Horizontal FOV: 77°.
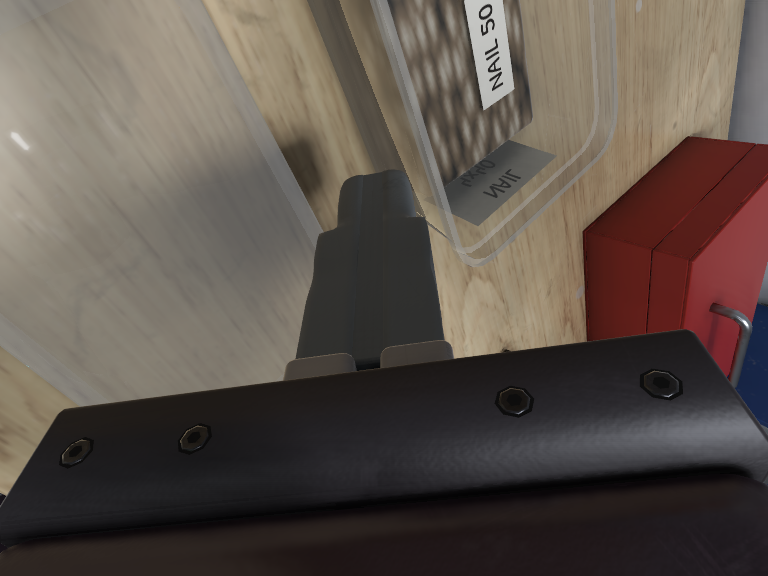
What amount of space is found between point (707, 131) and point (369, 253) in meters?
0.504

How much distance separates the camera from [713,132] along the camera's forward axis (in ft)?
1.579

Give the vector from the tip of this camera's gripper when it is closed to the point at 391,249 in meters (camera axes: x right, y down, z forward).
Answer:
(0.002, 0.015, -0.043)

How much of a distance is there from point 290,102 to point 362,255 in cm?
11.7

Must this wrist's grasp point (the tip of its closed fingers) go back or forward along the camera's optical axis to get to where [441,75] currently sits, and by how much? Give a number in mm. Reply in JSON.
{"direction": "forward", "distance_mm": 46}

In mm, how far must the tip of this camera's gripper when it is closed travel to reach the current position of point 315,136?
78

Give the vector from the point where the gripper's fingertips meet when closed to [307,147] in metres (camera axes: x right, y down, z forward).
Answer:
(-0.033, -0.038, 0.058)

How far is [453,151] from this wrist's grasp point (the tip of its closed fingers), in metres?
0.082

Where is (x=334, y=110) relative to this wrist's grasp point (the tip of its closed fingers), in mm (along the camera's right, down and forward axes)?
(-21, -55, 60)

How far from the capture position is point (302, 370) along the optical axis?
0.083m

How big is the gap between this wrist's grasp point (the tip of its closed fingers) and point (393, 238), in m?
0.042

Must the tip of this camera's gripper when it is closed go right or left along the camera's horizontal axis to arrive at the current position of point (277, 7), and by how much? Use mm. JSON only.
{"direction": "left", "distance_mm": 40}

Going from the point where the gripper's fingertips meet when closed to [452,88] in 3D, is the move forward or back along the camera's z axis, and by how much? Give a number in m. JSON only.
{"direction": "forward", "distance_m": 0.052}

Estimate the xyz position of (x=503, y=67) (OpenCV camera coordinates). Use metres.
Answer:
(0.054, -0.099, 0.215)

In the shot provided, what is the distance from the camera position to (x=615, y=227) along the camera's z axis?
37.6cm

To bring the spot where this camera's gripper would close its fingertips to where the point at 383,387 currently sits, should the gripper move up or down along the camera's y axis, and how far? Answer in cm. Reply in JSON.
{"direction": "down", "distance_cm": 3.8}

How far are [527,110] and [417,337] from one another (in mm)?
193

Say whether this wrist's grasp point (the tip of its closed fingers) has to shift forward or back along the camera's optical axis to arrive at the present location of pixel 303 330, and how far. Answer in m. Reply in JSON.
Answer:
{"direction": "back", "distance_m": 0.058}

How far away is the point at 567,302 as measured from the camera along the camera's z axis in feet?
1.349

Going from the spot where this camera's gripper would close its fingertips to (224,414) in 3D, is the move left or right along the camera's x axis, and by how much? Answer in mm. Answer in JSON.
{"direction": "left", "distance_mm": 22}
